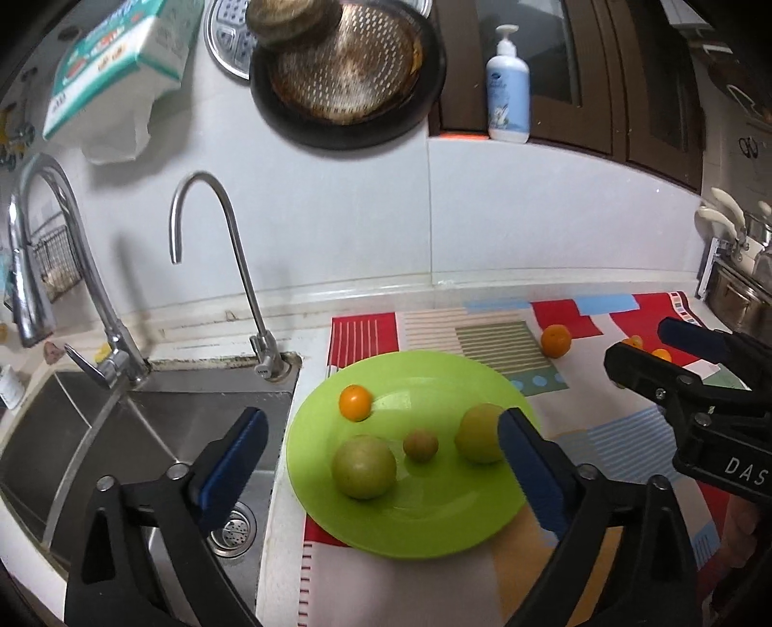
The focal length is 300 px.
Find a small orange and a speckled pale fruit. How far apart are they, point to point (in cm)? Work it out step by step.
Small orange: pixel (355, 403), depth ≈ 26.3 cm
Speckled pale fruit: pixel (363, 462), depth ≈ 19.0 cm
Difference across the image ≈ 2.7 cm
Depth difference = 26.3 − 19.0 = 7.3 cm
Total distance = √(difference across the image² + depth difference²) = √(2.7² + 7.3²) = 7.8 cm
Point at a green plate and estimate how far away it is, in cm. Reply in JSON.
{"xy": [443, 506], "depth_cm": 19.2}
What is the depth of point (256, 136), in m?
0.288
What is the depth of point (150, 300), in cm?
40.2
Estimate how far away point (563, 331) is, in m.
0.313
